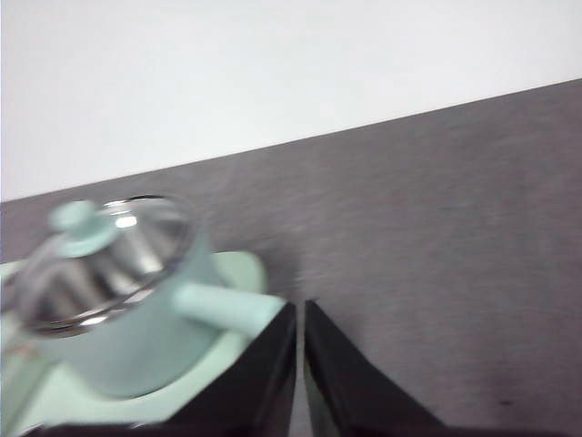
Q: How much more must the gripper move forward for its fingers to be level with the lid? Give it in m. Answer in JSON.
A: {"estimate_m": 0.186}
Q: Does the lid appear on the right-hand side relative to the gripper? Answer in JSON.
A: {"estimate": false}
